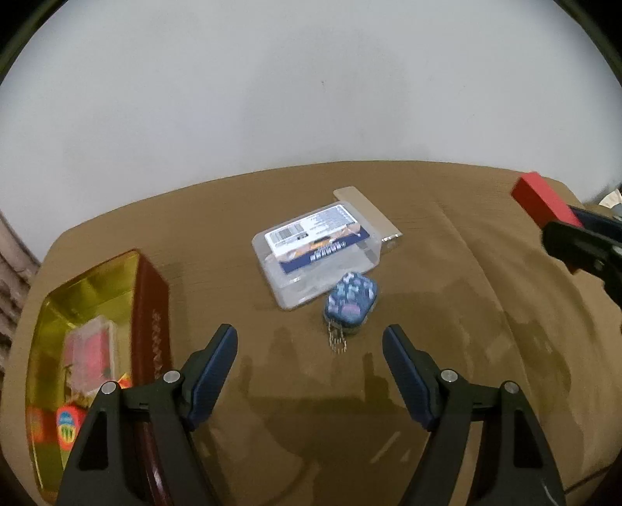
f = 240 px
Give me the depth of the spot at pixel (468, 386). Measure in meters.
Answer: 0.061
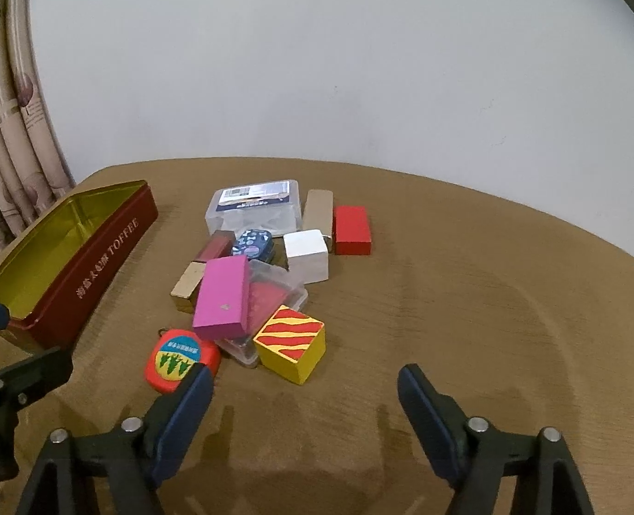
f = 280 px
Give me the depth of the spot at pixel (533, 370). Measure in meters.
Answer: 0.147
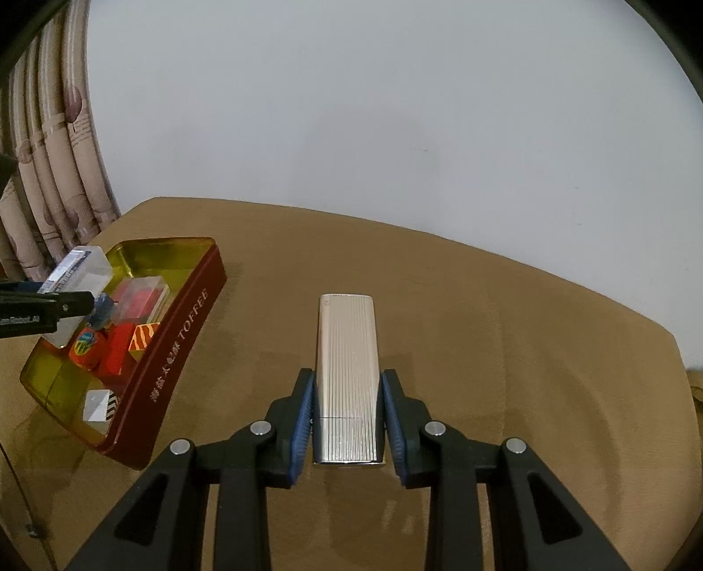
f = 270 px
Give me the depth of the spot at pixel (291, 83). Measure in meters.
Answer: 0.285
